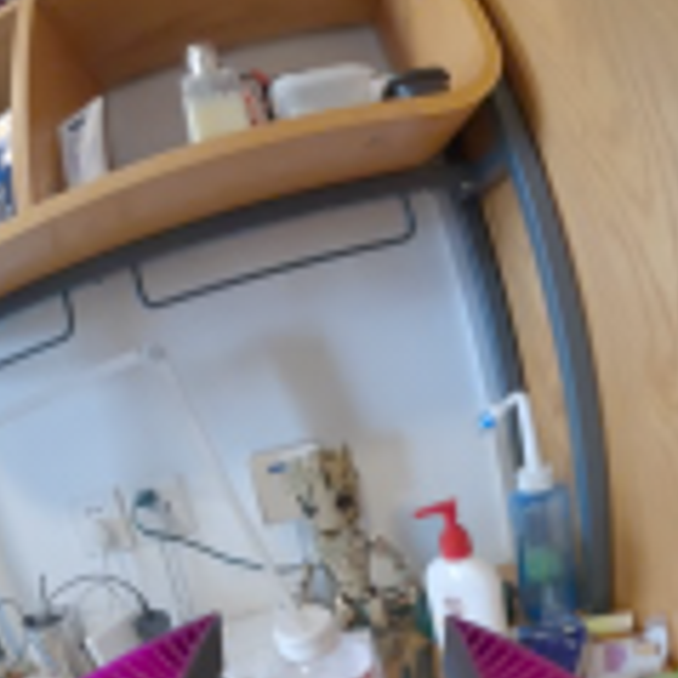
Let me check the distance from the surface at (185, 162) to the surface at (658, 373).
The distance is about 38.5 cm.

Quick one: depth of the surface at (407, 475)?
Approximately 61.4 cm.

Compute the depth of the surface at (185, 162) in camera coordinates.
Around 33.9 cm.

please estimate depth for the surface at (658, 373)
32.5 cm, roughly.

Tell me how far into the scene the surface at (481, 65) sits, measured from the camera.
35.9 cm from the camera.

